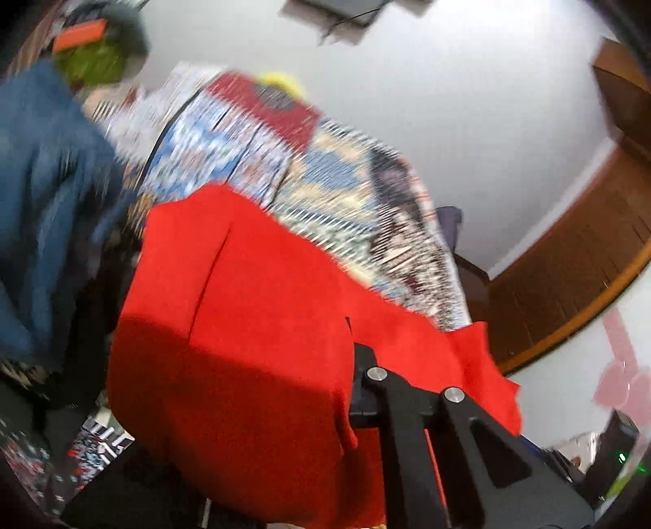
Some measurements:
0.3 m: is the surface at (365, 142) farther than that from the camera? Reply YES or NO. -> YES
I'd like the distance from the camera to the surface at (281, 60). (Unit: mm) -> 844 mm
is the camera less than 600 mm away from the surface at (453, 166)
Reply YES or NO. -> NO
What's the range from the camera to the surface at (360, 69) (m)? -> 0.872 m
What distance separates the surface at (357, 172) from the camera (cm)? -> 46.1 cm
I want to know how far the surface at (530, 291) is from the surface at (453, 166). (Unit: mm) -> 1051 mm
